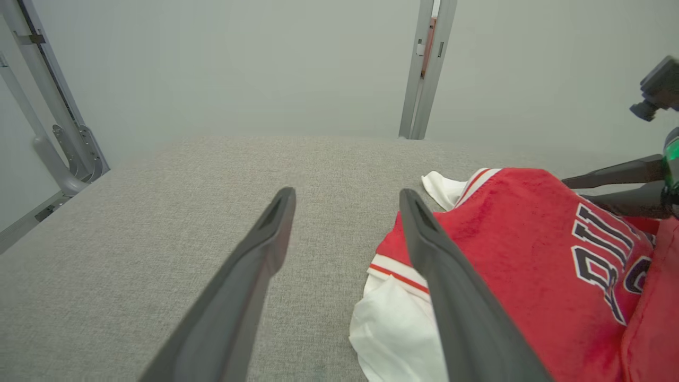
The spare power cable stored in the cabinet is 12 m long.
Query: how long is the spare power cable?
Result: The spare power cable is 12 m long.
Query: Pick the nearer of the garment at pixel 520,239 and the point at 465,137.
Result: the garment at pixel 520,239
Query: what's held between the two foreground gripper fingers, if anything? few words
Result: Nothing, the fingers are open
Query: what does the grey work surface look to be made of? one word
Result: Fabric
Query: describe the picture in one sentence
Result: Two open grey gripper fingers point over a grey textured surface where a red and white item of clothing with lettering lies, with part of another robot arm at the right edge.
